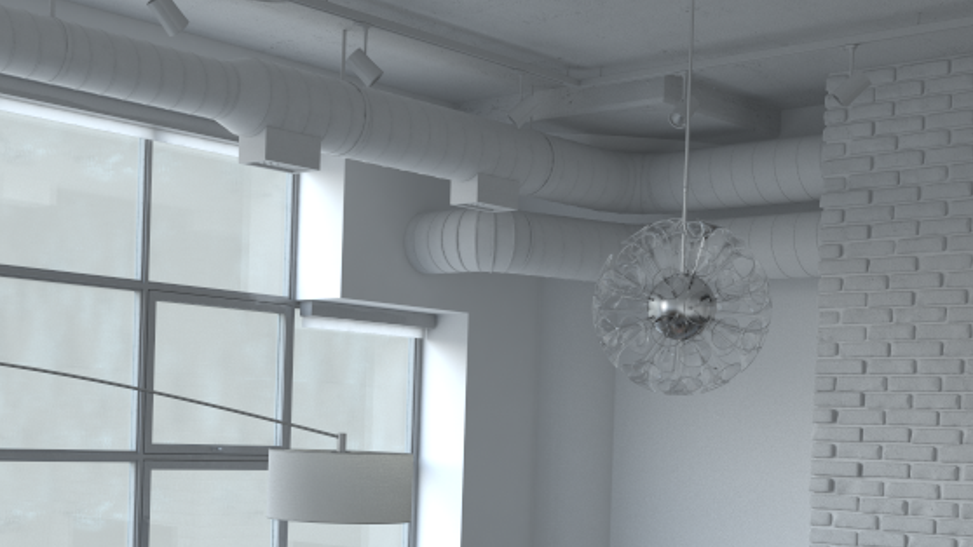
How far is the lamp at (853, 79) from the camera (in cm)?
620.8
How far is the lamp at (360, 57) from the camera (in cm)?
612.3
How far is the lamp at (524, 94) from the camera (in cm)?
683.9
